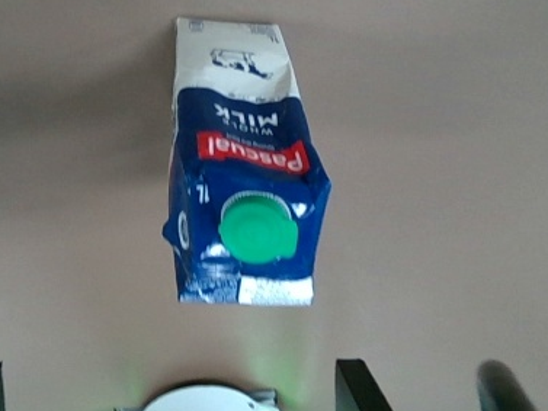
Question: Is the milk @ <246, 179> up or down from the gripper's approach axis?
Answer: Up.

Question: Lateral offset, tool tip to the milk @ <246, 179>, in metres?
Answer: 0.030 m to the right.

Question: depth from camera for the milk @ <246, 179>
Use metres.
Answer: 0.260 m.

